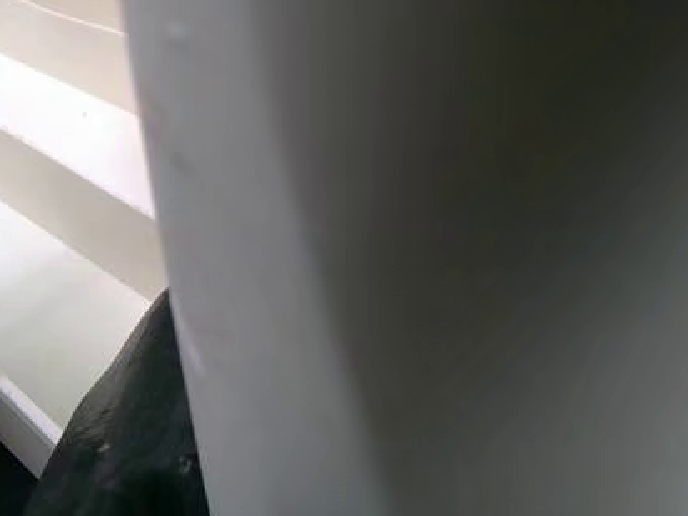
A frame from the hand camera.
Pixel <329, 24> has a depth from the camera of 5.1 cm.
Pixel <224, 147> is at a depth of 6.0 cm.
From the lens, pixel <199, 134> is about 6.2 cm away.
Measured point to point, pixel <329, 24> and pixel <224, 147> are 1.6 cm apart.
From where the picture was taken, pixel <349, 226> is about 5.6 cm away.
